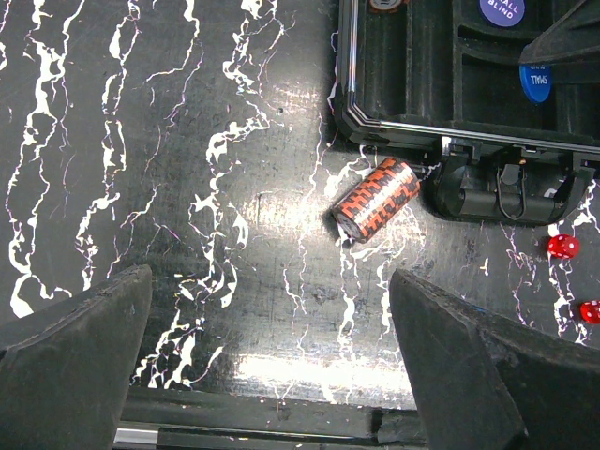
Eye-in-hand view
Q: Looking at this photo, would you say the spot at (72,394) is nearer to the camera than the spot at (187,378)?
A: No B: Yes
A: B
Q: Which one is closer to the lens, the spot at (81,178) or the spot at (473,373), in this image?
A: the spot at (473,373) B: the spot at (81,178)
A: A
Q: how far the spot at (72,394) from the spot at (473,373)
A: 61 millimeters B: 132 millimeters C: 90 millimeters
A: C
